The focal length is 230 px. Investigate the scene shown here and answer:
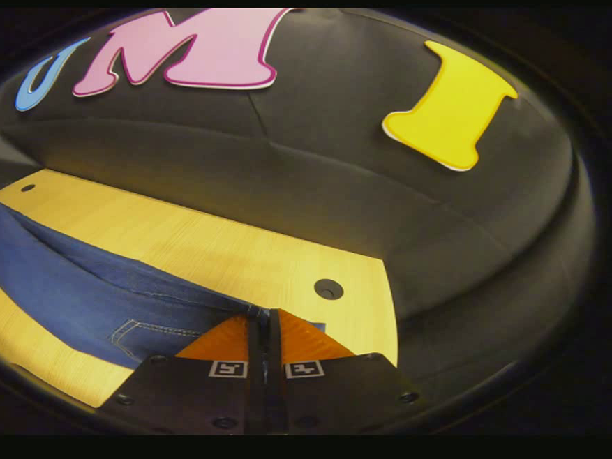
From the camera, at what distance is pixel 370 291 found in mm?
446

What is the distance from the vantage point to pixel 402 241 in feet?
1.563

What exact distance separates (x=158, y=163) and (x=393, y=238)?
1.763 feet

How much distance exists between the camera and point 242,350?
79 mm

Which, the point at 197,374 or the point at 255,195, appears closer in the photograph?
the point at 197,374

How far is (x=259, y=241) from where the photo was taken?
1.461ft

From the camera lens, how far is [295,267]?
16.66 inches

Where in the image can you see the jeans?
(93, 284)

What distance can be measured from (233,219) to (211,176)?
0.403ft

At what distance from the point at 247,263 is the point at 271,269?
0.046 metres

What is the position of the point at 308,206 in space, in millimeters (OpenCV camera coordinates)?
(5, -52, 438)

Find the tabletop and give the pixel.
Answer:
(205,250)

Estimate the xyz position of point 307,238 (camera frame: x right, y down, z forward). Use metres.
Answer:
(0.004, 0.022, 0.500)

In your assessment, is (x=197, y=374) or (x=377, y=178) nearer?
(x=197, y=374)

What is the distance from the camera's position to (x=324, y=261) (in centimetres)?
46.9

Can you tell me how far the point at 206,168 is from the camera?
1.237 ft

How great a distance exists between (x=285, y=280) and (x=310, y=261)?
0.271ft

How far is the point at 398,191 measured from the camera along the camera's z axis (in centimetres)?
39.1

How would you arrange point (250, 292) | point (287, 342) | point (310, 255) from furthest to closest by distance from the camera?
point (310, 255)
point (250, 292)
point (287, 342)
